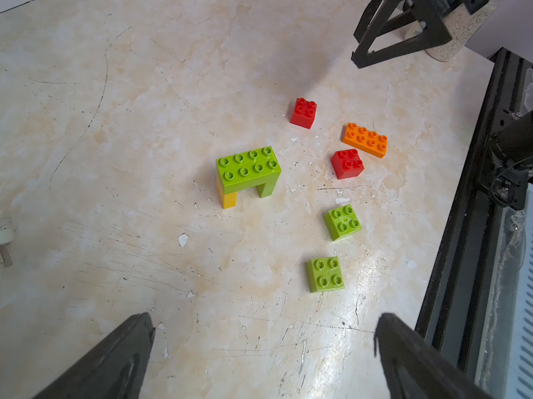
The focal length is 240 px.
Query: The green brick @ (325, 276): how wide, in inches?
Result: 1.4in
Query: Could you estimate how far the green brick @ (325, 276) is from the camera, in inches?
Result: 10.1in
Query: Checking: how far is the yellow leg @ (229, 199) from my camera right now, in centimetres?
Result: 27.3cm
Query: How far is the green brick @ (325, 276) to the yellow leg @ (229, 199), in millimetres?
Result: 130mm
